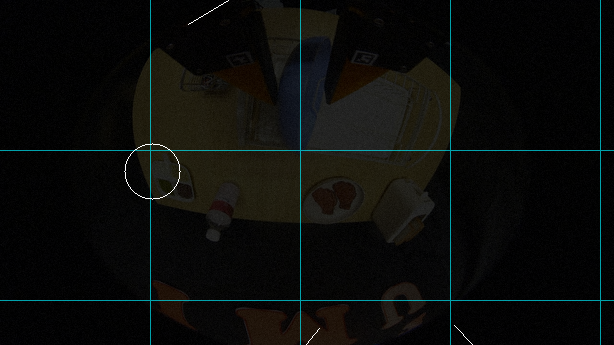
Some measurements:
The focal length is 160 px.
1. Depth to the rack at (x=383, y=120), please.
~34.3 cm
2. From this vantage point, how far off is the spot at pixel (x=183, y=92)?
~24.5 cm
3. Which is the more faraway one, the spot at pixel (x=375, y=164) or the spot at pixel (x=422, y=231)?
the spot at pixel (x=422, y=231)
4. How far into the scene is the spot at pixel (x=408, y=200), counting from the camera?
~38.0 cm
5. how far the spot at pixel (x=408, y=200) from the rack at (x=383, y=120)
~27.5 cm
